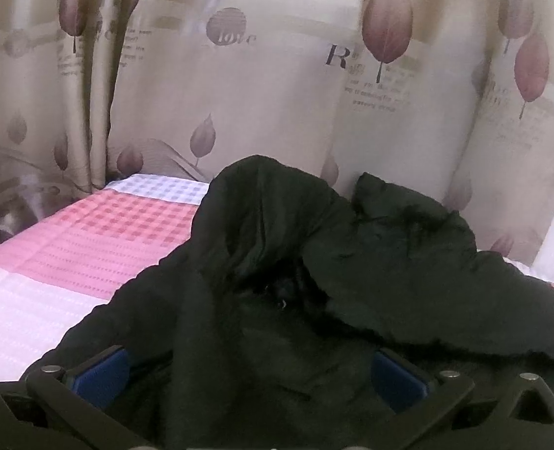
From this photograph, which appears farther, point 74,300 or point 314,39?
point 314,39

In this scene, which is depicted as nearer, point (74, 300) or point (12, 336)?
point (12, 336)

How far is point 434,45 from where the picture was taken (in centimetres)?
52.3

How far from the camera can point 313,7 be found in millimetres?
569

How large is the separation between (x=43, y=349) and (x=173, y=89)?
0.540 meters

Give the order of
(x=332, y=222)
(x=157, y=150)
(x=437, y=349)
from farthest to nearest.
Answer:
(x=157, y=150) → (x=332, y=222) → (x=437, y=349)

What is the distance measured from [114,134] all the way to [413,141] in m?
0.580

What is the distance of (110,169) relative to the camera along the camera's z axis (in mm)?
725

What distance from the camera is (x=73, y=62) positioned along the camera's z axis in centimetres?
59.1

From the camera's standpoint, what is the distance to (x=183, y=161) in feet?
2.435

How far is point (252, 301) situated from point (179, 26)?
528 mm

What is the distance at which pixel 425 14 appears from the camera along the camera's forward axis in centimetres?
49.4

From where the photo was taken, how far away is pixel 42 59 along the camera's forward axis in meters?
0.661

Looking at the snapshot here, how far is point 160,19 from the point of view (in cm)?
57.1

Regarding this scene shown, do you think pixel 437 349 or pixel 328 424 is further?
pixel 437 349

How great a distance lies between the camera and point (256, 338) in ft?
1.025

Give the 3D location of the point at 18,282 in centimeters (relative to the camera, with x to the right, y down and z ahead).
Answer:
(-30.9, 6.2, 35.3)

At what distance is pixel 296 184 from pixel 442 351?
26.0cm

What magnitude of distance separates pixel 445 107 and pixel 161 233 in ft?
1.703

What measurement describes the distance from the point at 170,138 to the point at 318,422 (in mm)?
627

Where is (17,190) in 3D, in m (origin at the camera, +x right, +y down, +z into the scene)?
(-0.681, -0.112, 0.785)

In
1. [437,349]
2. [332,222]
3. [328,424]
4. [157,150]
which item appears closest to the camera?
[328,424]

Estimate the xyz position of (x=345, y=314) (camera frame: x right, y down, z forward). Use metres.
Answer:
(0.066, 0.085, 0.338)
